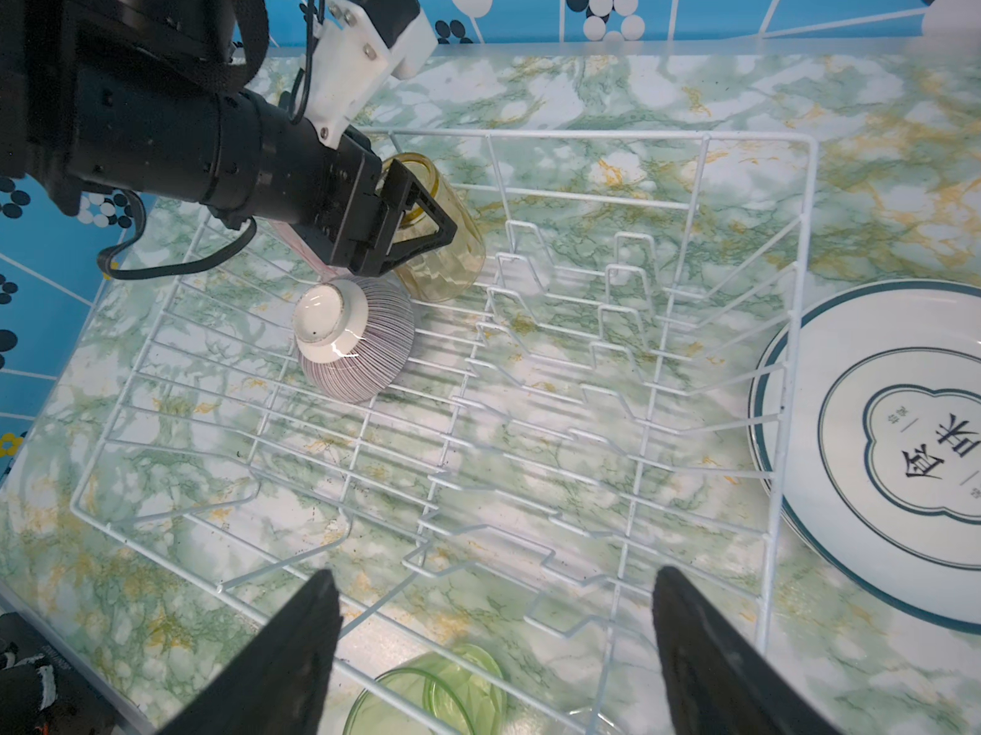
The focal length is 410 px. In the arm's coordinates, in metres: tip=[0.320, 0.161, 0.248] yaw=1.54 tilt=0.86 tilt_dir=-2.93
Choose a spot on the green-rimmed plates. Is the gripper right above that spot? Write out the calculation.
Green-rimmed plates: pixel (921, 443)
Spot straight below the gripper: (574, 540)
Error right in the image ≈ 0.207 m
Error up in the image ≈ 0.051 m
Image right, in the arm's axes = (cos(yaw), sin(yaw)) = (cos(1.54), sin(1.54)) = (0.031, 1.000)
Image up, in the arm's axes = (-sin(yaw), cos(yaw)) = (-1.000, 0.031)
Move = error right × image right + error up × image up = 0.207 × (0.031, 1.000) + 0.051 × (-1.000, 0.031) = (-0.045, 0.209) m
Target = tip + move = (0.320, 0.161) + (-0.045, 0.209) = (0.275, 0.370) m
Distance to move = √((-0.045)² + 0.209²) = 0.214 m
Lined up (within 0.02 m)? 0.214 ≥ 0.02, so no
